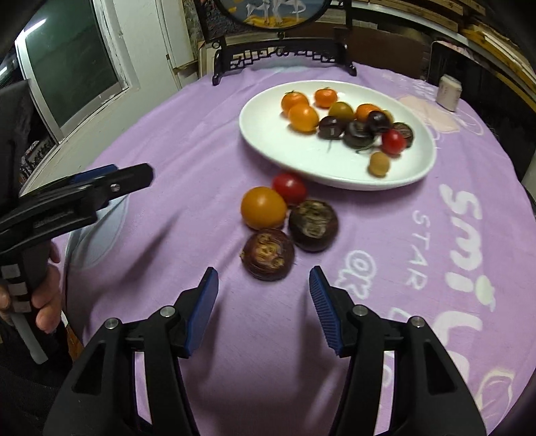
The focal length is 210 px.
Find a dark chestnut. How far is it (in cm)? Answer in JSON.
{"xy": [267, 255], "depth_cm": 14.4}
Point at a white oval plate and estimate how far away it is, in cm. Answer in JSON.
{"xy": [332, 164], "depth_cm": 20.8}
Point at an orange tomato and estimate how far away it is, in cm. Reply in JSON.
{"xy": [304, 118], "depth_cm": 22.5}
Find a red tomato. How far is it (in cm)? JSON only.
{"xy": [393, 143], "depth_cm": 19.0}
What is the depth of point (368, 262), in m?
0.150
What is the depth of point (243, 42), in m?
0.451
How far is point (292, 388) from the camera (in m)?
0.102
